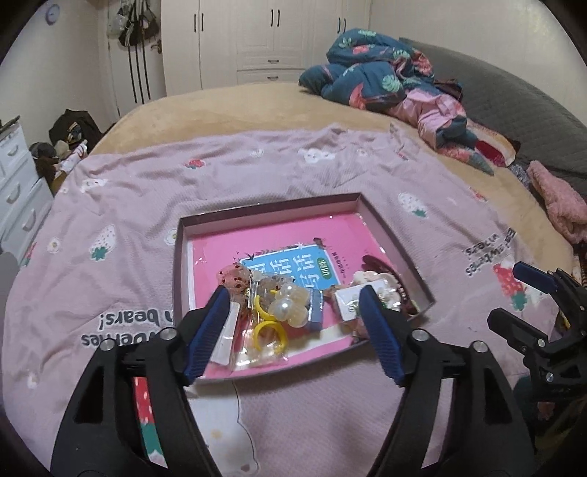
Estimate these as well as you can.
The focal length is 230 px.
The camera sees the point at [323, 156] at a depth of twenty inches.
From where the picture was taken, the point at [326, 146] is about twenty-two inches away.
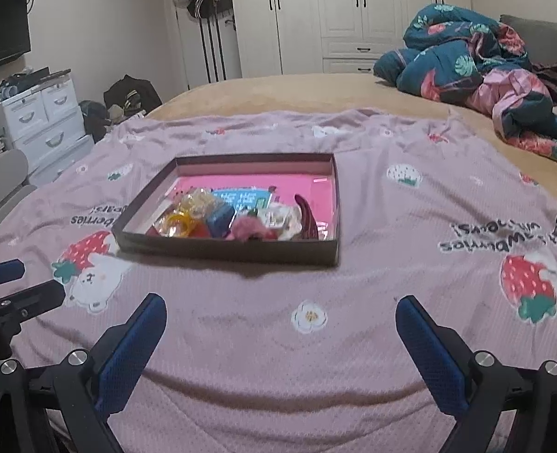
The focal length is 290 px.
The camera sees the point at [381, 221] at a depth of fourteen inches.
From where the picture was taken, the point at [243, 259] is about thirteen inches away.
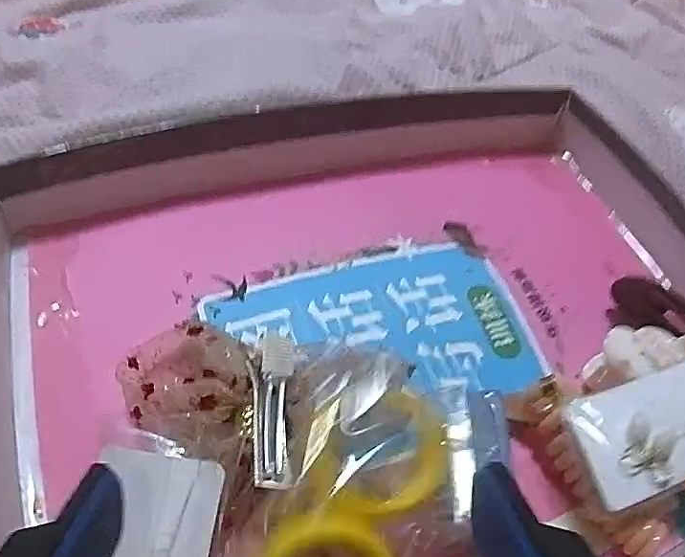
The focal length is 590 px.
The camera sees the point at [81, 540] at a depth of three inches.
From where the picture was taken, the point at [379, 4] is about sixteen inches away.
